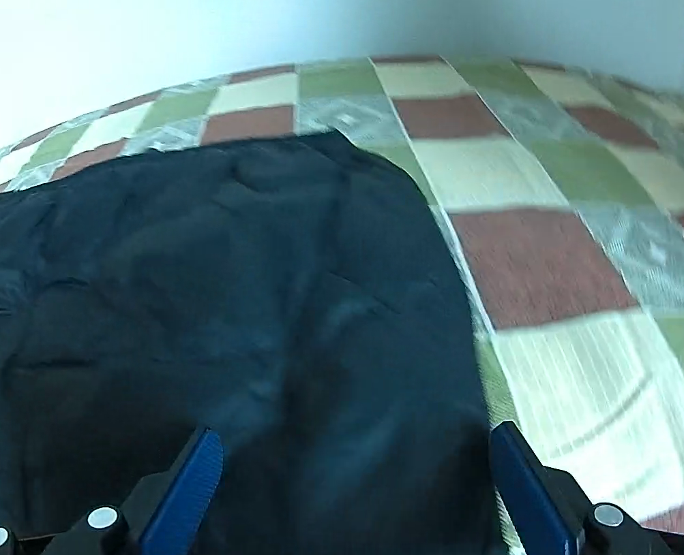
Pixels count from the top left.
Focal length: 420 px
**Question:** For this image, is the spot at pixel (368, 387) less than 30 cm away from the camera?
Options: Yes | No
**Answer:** Yes

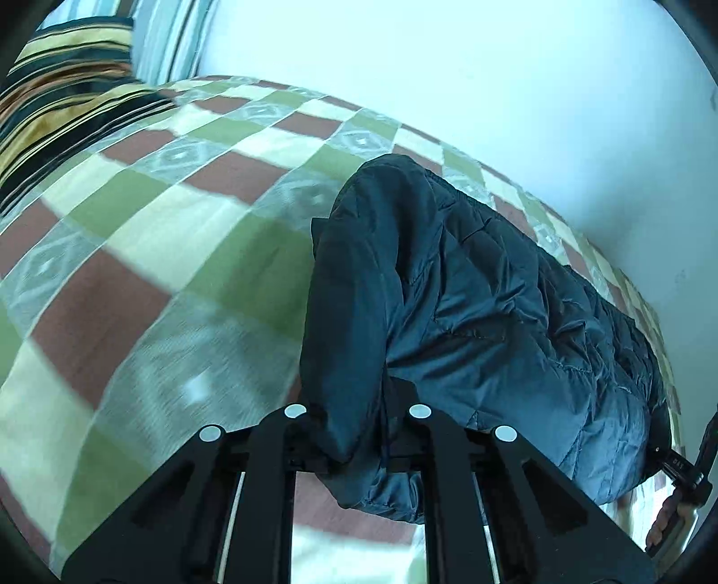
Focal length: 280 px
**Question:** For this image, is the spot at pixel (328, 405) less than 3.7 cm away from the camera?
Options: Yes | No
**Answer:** No

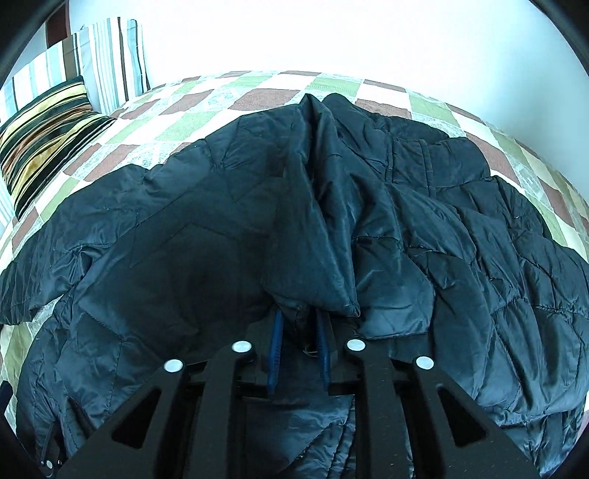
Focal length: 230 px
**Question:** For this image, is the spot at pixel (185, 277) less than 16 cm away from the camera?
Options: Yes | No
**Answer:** Yes

